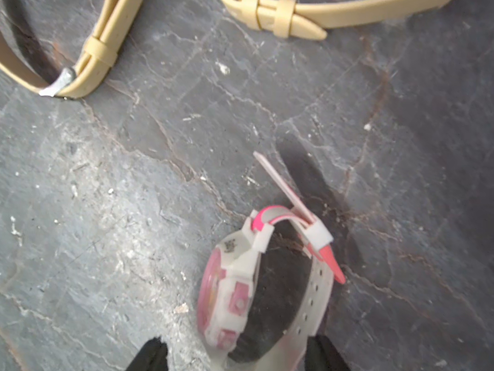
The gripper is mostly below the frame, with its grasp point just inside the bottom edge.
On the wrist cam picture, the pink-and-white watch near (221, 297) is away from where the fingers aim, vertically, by 22 mm up.
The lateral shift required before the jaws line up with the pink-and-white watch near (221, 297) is 4 mm to the left.
